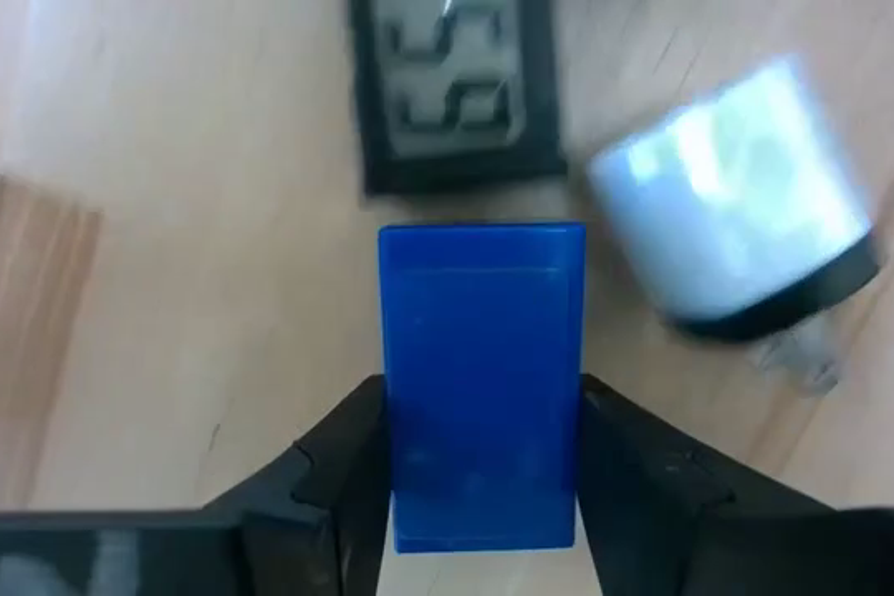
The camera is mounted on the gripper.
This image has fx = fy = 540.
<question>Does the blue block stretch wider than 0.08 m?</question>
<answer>no</answer>
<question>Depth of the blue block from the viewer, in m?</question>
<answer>0.088 m</answer>
